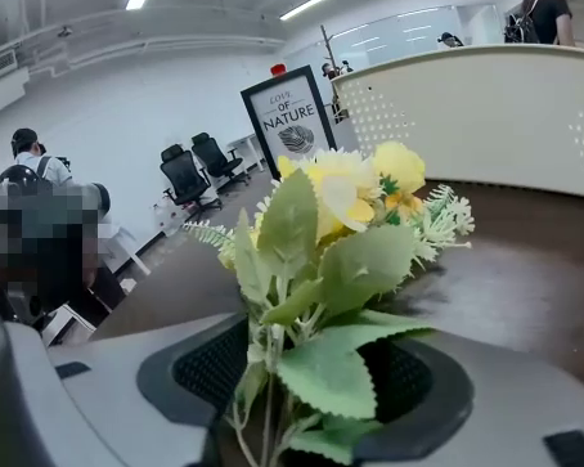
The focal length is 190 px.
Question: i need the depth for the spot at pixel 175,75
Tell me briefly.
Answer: Estimated at 266 centimetres.

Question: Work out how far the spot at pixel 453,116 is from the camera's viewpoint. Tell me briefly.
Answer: Estimated at 14 centimetres.

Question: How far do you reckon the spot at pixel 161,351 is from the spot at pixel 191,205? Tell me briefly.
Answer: 349 centimetres

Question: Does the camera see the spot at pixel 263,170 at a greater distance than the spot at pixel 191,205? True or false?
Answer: True

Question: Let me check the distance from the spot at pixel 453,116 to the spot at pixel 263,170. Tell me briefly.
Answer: Around 399 centimetres.

